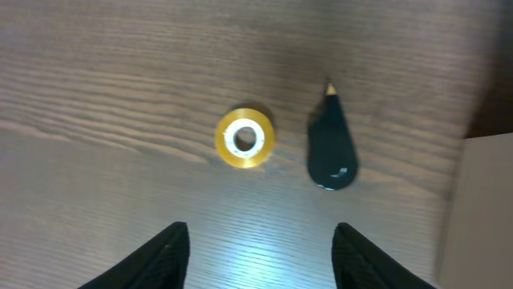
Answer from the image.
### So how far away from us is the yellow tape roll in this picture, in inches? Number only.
9.5

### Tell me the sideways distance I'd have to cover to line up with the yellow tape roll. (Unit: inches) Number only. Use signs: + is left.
0.5

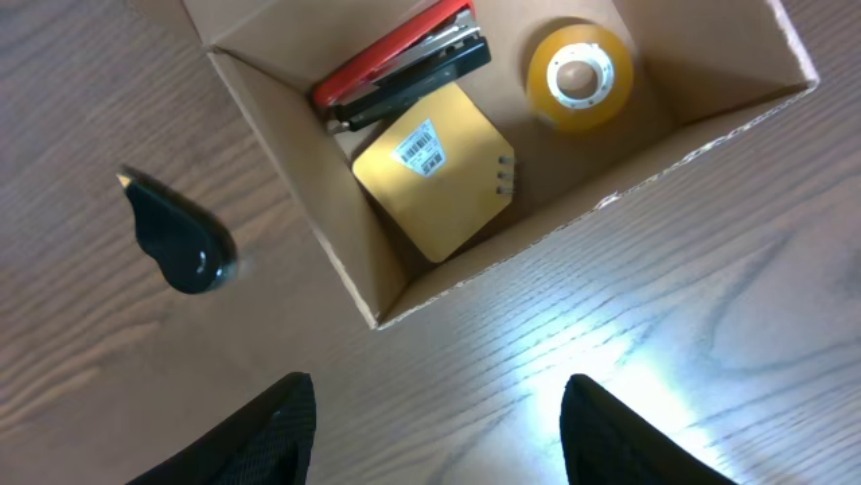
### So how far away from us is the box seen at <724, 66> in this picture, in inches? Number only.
7.5

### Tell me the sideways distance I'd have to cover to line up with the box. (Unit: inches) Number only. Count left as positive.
-5.1

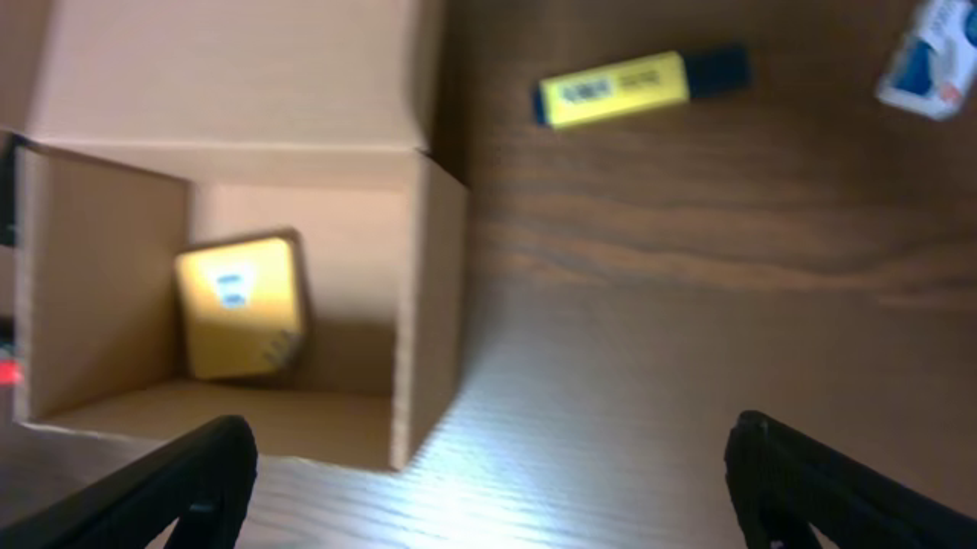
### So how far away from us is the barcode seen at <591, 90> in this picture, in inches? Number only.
10.8

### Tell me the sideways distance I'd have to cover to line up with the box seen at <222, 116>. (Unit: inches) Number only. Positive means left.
4.6

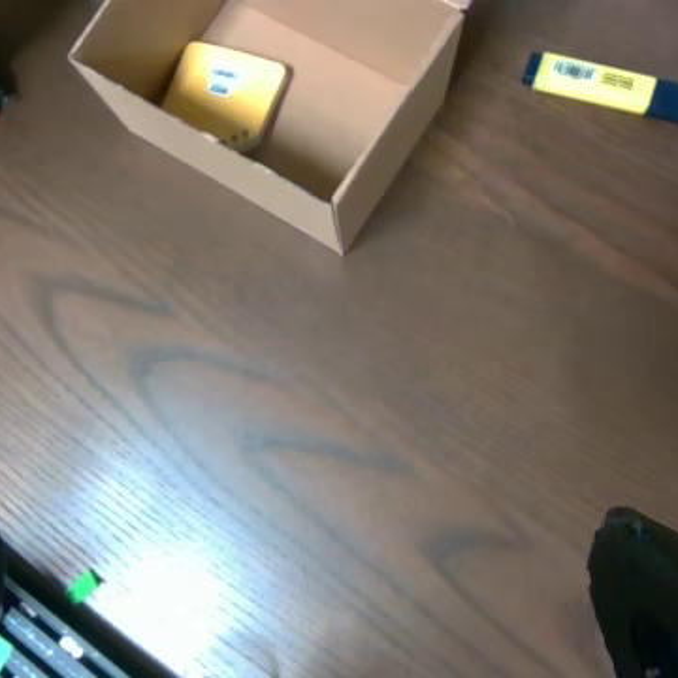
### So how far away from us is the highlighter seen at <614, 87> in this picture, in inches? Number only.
15.9

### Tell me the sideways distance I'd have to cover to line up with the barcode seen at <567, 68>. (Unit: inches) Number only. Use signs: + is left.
-7.3

